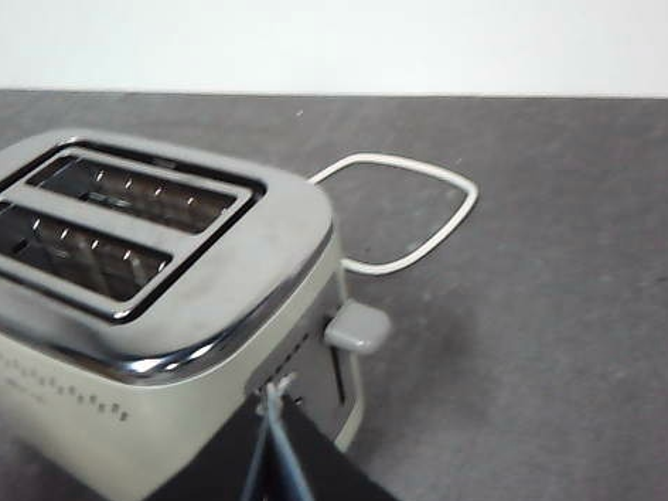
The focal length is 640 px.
The horizontal offset in the image from the tool tip to the toaster is 6.1 cm left.
The distance between the camera and the toaster comes out to 27.3 cm.
